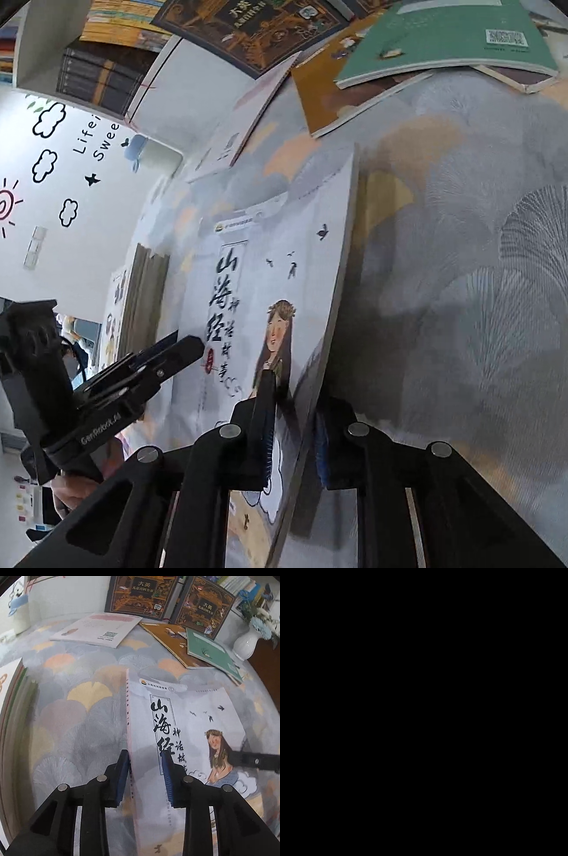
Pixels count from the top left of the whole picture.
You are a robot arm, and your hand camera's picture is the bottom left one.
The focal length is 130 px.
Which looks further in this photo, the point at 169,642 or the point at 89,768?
the point at 169,642

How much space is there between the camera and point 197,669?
0.226m

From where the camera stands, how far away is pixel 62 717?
13.1 cm

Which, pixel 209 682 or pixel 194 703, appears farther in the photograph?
pixel 209 682

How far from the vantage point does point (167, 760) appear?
0.099m

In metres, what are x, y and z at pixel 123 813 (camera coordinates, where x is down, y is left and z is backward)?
(0.090, 0.016, -0.098)

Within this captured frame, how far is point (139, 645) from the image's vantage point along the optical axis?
0.764 ft

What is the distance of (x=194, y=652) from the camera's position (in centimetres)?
23.9

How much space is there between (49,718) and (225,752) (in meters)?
0.221

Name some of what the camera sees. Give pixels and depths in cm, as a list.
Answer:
- white vase [245,644]: 34.5 cm
- patterned cloth [71,705]: 14.1 cm
- white picture book [189,713]: 16.3 cm
- pink-white book [99,627]: 24.4 cm

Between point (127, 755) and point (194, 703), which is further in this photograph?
point (194, 703)

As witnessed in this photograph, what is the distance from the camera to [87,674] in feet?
0.554

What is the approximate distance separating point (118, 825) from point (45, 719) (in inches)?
5.32

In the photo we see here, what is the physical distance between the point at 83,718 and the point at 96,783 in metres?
0.085

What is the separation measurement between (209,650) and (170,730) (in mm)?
263

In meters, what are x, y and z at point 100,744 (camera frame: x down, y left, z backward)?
(0.028, 0.040, -0.127)

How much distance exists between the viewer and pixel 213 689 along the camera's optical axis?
19.9cm

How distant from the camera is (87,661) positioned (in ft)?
0.597
